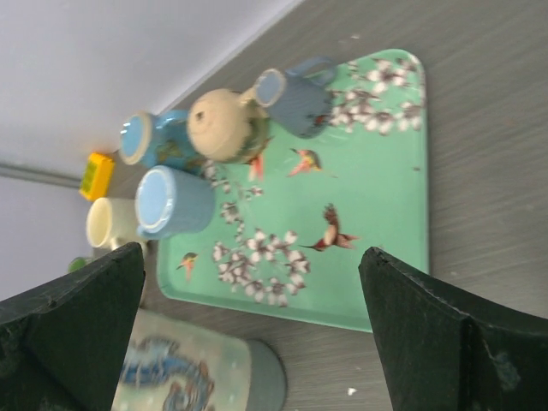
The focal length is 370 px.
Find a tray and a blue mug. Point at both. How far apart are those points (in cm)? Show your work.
Tray: pixel (264, 276), depth ≈ 50.2 cm
Blue mug: pixel (294, 98), depth ≈ 41.6 cm
Offset across the image ≈ 21.8 cm
Depth offset = 50.2 - 41.6 = 8.6 cm
Straight-line distance = √(offset across the image² + depth offset²) = √(21.8² + 8.6²) = 23.4 cm
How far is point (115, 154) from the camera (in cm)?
84.3
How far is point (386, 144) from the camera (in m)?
0.410
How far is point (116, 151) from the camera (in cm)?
84.3
